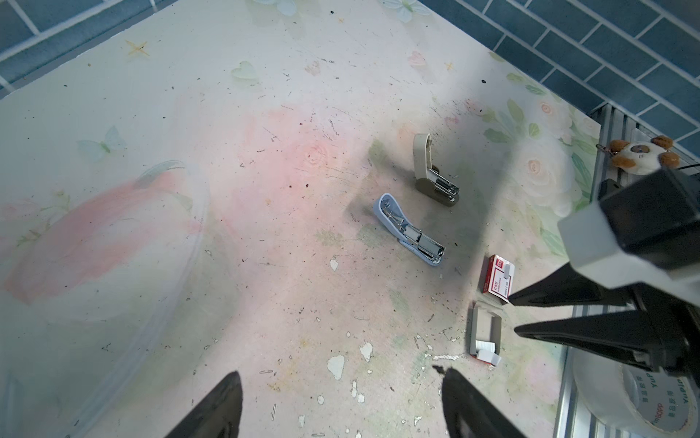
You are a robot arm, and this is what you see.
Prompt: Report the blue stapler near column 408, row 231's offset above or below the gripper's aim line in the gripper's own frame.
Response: For the arm to point straight at the blue stapler near column 408, row 231, its up/down shift in the end effector's frame is 4.2 cm down.

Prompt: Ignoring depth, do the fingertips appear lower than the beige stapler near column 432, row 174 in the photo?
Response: Yes.

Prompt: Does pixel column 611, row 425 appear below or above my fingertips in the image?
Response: In the image, pixel column 611, row 425 is below the fingertips.

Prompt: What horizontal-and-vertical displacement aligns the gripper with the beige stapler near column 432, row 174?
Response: The move is 12.6 cm to the right and 1.1 cm up.

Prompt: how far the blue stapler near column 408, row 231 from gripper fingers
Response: Looks like 23.2 cm.

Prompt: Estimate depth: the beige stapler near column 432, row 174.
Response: About 32.9 cm.

